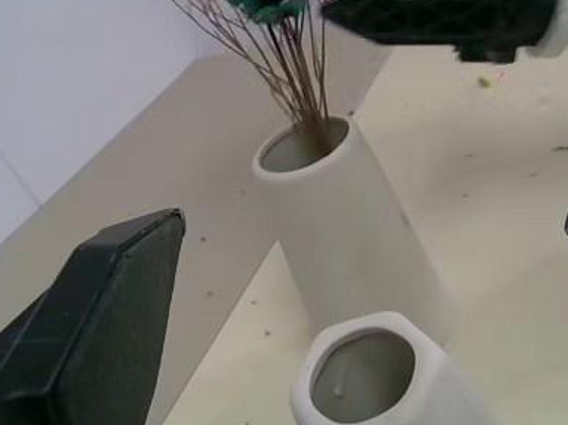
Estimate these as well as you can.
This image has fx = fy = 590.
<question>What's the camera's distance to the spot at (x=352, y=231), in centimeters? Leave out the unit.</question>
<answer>28.4</answer>
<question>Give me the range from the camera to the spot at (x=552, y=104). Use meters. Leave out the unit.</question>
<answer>0.460</answer>
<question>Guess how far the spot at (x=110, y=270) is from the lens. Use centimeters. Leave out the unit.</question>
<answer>7.7</answer>
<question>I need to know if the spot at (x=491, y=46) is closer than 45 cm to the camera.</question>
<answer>yes</answer>
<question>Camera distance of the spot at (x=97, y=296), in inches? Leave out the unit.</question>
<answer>2.9</answer>
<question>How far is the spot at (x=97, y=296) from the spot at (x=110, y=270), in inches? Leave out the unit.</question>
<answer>0.2</answer>
